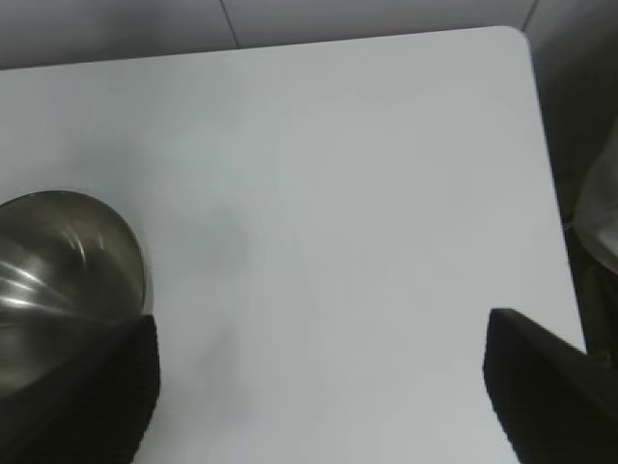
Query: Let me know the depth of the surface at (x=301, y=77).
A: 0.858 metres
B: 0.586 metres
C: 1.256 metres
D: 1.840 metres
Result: B
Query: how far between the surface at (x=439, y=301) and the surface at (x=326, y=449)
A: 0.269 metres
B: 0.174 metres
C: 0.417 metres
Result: B
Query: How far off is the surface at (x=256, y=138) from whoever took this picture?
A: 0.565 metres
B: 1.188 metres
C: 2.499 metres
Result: A
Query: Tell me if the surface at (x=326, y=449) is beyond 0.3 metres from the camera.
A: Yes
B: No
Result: A
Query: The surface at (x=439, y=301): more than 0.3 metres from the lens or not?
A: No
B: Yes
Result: B
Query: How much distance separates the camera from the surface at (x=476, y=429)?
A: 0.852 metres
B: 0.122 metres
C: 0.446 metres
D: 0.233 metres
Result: C
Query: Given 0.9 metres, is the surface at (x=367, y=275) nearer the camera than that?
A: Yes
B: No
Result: A
